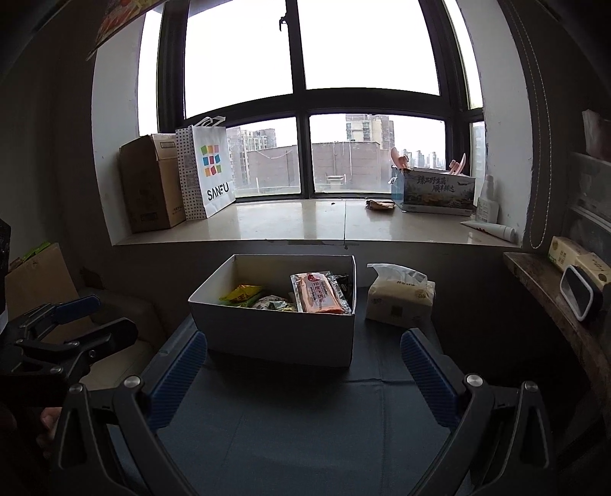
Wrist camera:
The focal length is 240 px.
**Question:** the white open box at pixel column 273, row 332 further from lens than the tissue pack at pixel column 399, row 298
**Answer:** no

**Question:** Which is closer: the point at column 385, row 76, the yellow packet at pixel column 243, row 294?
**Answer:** the yellow packet at pixel column 243, row 294

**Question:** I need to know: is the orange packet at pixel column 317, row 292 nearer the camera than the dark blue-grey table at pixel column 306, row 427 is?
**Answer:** no

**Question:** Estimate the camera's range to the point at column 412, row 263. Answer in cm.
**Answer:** 55.7 centimeters

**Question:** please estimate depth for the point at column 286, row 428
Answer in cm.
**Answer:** 28.0 centimeters

